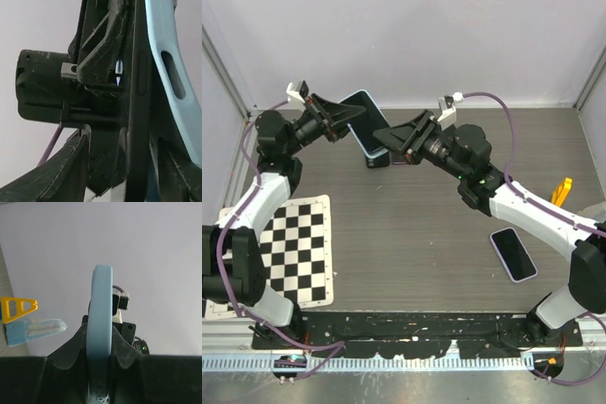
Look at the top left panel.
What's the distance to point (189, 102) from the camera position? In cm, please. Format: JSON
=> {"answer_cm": 12.1}
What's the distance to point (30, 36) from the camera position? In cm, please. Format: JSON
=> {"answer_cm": 65.4}
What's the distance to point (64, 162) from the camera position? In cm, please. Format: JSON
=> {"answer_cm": 11.1}
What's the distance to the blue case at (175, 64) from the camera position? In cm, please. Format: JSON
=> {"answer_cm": 12.2}
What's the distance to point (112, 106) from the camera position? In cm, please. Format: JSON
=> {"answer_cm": 31.5}
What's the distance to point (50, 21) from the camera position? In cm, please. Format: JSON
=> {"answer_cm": 64.9}
